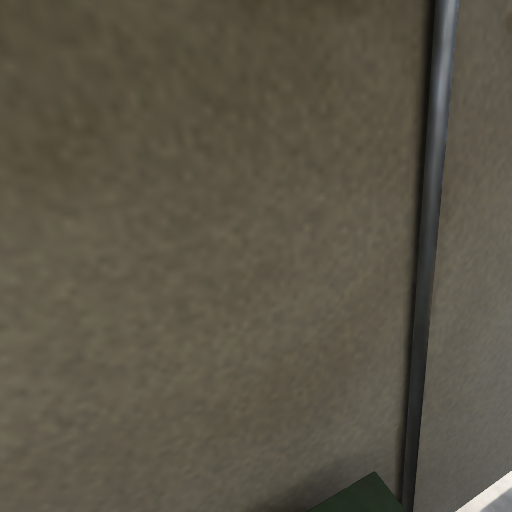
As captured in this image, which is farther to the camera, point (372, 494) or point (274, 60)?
point (372, 494)

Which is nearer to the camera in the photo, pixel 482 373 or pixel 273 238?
pixel 273 238

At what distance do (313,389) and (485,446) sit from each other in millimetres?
1029

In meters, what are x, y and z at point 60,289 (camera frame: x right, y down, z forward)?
(-0.294, 0.050, 0.415)

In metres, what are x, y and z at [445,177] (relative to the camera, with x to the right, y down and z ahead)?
(0.440, -0.182, 0.640)

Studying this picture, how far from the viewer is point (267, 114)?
1.494 feet

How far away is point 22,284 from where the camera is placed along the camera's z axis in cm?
39.6

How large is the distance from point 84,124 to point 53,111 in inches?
1.40

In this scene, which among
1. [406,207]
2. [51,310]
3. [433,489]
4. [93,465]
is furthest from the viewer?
[433,489]

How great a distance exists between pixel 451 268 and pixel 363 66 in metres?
0.555

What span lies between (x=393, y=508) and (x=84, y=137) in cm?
92.2

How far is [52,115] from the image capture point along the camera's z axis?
357 mm

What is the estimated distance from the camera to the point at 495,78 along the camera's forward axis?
613 mm

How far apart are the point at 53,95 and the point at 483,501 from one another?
2080 millimetres

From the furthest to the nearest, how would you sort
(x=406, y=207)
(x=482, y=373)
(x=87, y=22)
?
(x=482, y=373)
(x=406, y=207)
(x=87, y=22)

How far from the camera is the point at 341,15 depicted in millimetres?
455

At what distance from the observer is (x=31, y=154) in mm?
360

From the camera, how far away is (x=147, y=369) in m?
0.501

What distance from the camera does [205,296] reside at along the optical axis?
1.650 feet

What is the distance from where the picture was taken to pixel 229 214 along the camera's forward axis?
478 mm

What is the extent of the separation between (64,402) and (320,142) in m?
0.632

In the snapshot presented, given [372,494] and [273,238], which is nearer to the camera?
[273,238]

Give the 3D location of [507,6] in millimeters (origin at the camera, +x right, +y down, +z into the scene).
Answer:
(522, -517, 572)
